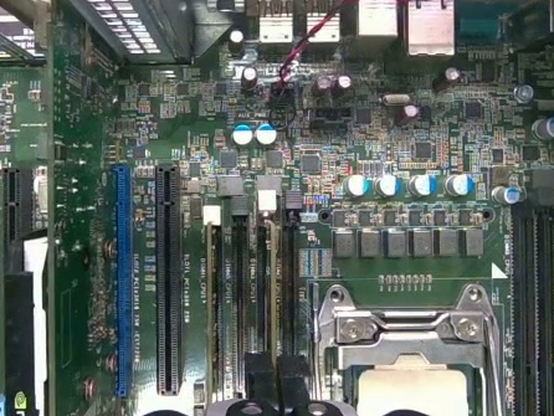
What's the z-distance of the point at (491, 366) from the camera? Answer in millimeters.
204
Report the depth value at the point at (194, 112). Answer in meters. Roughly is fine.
0.20
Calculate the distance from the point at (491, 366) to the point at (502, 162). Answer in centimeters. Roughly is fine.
8
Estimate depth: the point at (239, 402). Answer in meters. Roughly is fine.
0.12
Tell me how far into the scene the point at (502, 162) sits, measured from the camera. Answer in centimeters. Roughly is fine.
21
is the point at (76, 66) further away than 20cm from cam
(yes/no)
no
